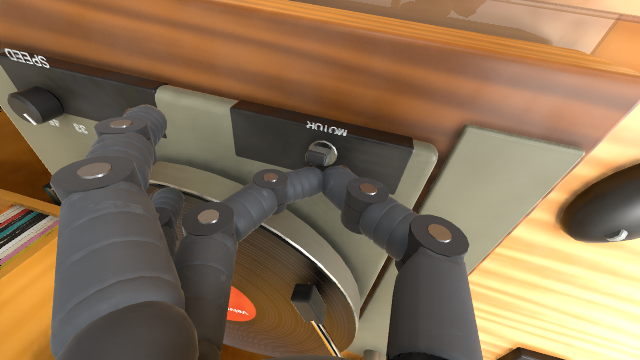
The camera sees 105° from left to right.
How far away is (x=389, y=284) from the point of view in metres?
0.23

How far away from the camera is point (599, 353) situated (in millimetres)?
371

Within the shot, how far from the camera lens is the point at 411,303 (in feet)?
0.23

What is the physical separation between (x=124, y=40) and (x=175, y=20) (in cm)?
4.3

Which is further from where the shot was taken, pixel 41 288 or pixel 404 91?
pixel 41 288

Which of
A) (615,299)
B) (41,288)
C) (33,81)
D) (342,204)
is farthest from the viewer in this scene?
(41,288)

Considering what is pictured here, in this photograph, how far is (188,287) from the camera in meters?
0.07

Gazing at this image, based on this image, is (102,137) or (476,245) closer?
(102,137)

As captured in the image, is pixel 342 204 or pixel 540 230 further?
pixel 540 230

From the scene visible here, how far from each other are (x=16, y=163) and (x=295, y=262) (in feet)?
3.68

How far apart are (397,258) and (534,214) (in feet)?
0.80

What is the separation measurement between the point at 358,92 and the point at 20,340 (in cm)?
69.3

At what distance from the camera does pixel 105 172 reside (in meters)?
0.07

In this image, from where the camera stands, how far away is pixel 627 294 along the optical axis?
0.29m

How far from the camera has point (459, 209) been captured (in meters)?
0.16

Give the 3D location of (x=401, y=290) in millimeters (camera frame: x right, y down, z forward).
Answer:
(25, 34, 76)

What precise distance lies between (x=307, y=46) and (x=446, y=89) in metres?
0.08

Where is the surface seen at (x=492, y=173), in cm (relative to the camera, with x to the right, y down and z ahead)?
(10.0, -0.4, 14.3)

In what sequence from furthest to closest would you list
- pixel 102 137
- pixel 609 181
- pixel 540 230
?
1. pixel 540 230
2. pixel 609 181
3. pixel 102 137

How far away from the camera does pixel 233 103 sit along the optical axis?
0.15 meters

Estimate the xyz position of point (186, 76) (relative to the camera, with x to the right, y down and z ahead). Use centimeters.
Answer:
(-8.6, -6.6, 15.8)

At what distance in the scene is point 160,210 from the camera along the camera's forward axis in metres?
0.12

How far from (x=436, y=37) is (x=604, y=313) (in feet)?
1.43
